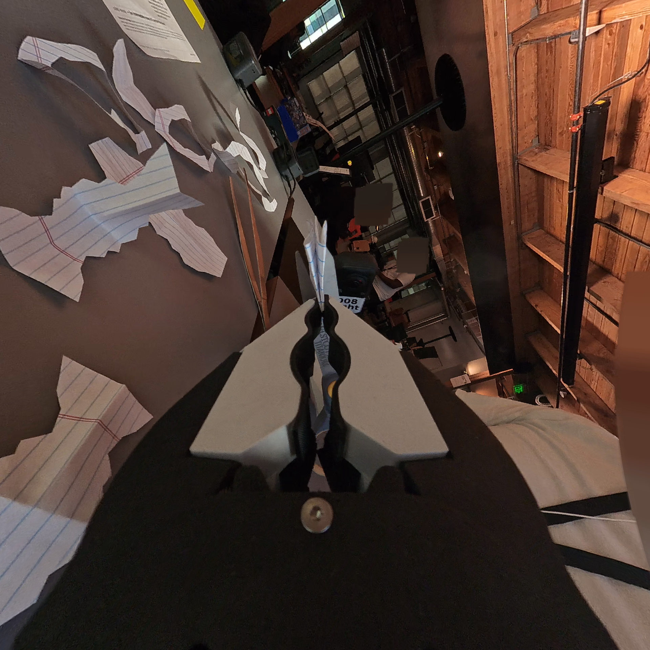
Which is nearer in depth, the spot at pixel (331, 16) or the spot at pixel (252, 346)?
The spot at pixel (252, 346)

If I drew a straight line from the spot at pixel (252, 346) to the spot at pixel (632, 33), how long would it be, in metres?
3.83 meters

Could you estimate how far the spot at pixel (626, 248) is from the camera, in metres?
2.91 meters

